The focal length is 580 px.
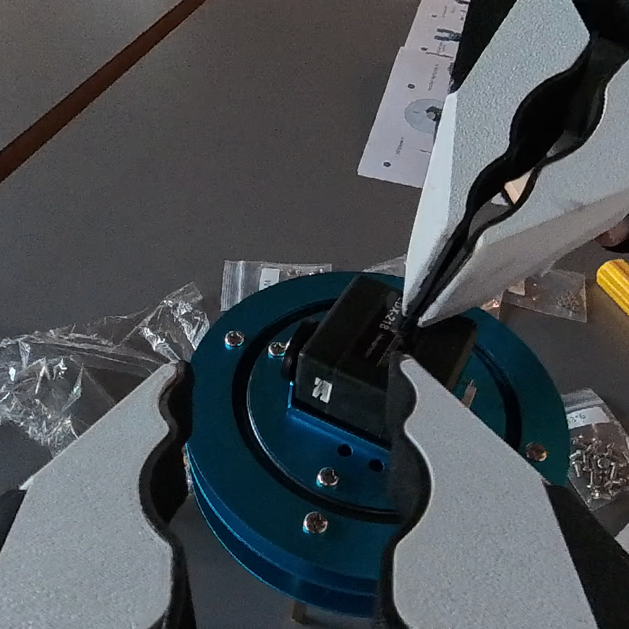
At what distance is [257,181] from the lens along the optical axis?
407 mm

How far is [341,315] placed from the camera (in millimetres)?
168

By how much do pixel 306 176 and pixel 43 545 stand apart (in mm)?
362

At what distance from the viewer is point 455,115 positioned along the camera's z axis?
176mm

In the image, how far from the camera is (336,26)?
611mm

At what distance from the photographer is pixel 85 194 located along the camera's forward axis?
1.243ft

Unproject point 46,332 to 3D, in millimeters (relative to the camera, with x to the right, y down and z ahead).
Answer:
(-133, 11, 287)

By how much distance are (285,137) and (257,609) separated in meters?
0.345

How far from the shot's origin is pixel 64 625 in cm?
6.4

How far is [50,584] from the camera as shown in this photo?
70 millimetres

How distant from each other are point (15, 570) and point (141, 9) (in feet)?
2.054

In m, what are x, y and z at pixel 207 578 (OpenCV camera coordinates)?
(-0.040, 0.100, 0.205)

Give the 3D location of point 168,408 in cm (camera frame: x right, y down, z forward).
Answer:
(-2.9, 1.9, 11.2)

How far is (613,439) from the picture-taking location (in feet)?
0.879

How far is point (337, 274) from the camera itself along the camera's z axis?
219 millimetres
